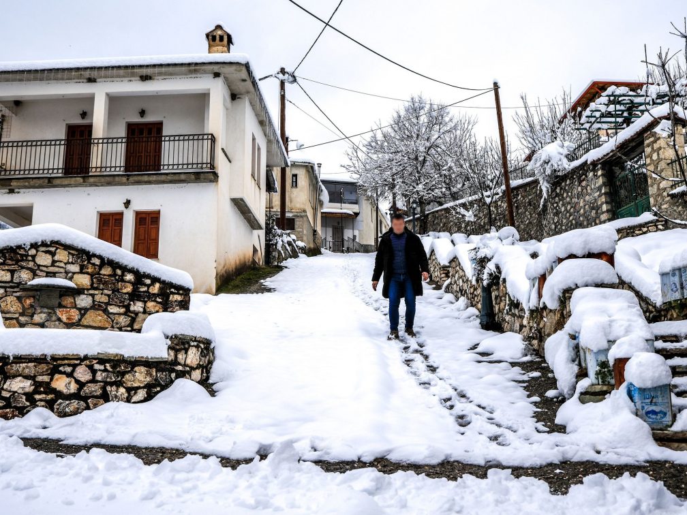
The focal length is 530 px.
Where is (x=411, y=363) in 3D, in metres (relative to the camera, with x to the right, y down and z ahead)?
(0.81, 1.24, 6.21)

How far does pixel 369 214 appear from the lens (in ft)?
149

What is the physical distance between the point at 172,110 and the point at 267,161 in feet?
19.1

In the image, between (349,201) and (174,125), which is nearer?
(174,125)

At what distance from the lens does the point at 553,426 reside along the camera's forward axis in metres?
4.14

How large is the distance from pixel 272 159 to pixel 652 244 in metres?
13.7

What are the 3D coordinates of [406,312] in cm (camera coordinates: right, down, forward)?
(90, 77, 749)

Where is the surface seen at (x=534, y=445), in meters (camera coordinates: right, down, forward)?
(1.32, 1.30, 3.62)

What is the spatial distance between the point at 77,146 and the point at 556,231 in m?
12.9

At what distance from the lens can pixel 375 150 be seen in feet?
93.2

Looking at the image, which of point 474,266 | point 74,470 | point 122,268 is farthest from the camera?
point 474,266

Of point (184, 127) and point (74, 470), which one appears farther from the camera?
point (184, 127)

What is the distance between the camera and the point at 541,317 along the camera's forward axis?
19.8 ft

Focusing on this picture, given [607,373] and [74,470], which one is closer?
[74,470]

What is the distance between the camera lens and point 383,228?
49768mm

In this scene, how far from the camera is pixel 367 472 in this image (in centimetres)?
322

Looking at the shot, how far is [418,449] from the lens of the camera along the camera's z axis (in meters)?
3.62

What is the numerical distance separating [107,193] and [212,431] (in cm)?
995

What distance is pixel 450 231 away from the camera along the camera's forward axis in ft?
74.8

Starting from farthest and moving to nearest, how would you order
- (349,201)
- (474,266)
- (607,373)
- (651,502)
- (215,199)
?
1. (349,201)
2. (215,199)
3. (474,266)
4. (607,373)
5. (651,502)

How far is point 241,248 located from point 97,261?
8.63 metres

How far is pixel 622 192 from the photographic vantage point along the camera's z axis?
37.9 ft

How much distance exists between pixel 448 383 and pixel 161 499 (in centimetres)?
328
